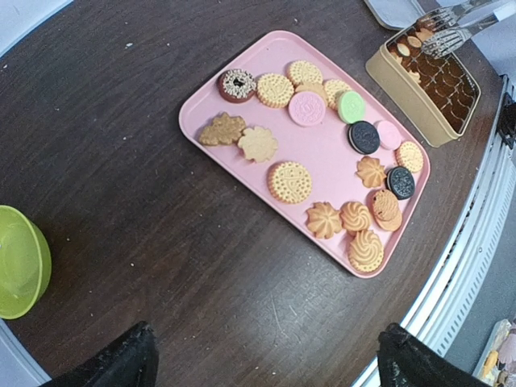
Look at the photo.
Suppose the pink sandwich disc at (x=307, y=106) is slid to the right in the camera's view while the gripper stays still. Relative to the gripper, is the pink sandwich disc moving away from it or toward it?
Away from it.

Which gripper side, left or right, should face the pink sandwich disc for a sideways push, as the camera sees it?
Right.

